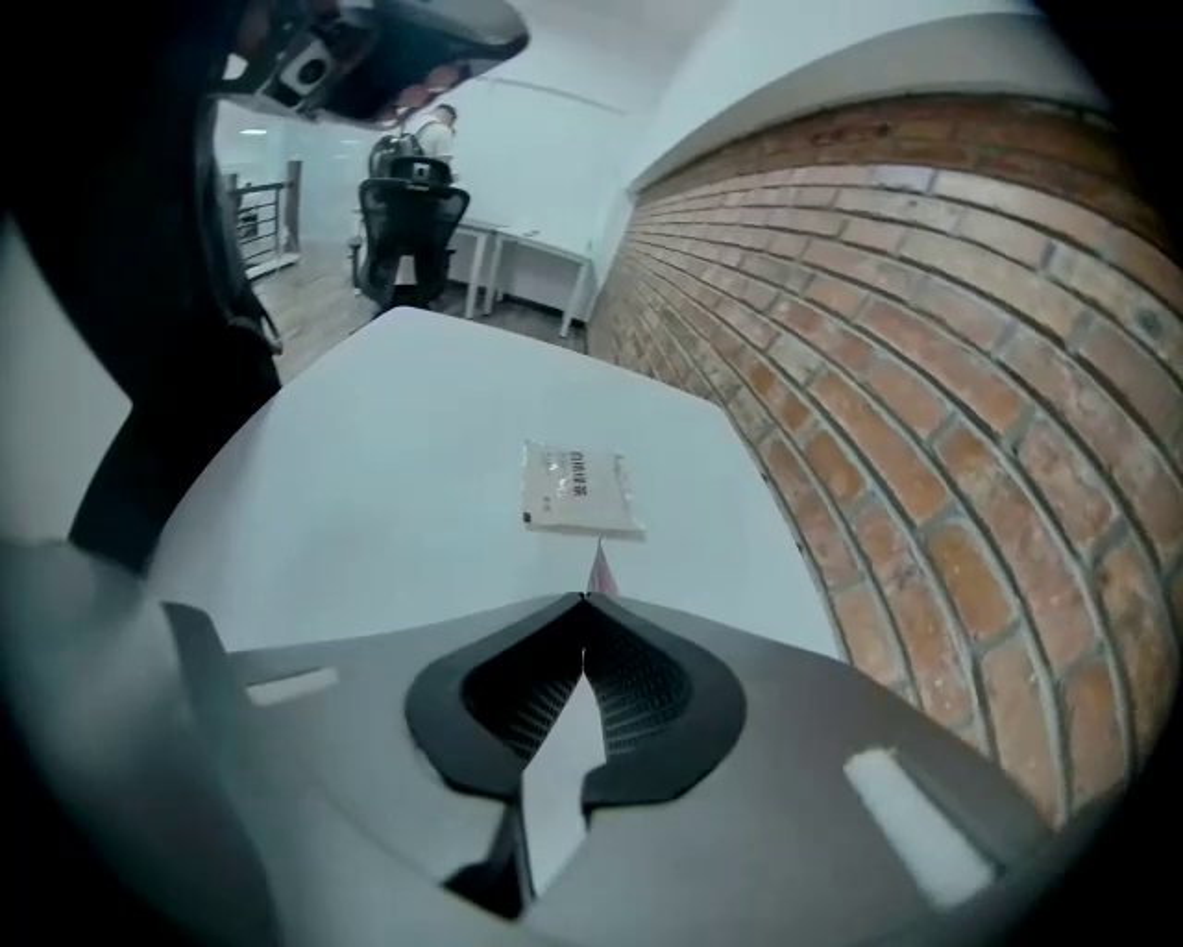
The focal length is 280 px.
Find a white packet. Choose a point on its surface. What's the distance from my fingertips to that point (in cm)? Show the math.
Where the fingertips would meet: at (572, 596), depth ≈ 10.7 cm
White packet: at (568, 489), depth ≈ 22.2 cm
Ahead = object depth - fingertip depth = 22.2 - 10.7 = 11.5 cm
Right of the fingertips ≈ -1.0 cm
Down from the fingertips ≈ -3.4 cm
Straight-line distance = √(ahead² + right² + down²) = √(11.5² + (-1.0)² + (-3.4)²) = 12.0 cm
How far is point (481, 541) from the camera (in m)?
0.173
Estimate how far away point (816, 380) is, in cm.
31.4
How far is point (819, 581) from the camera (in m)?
0.255
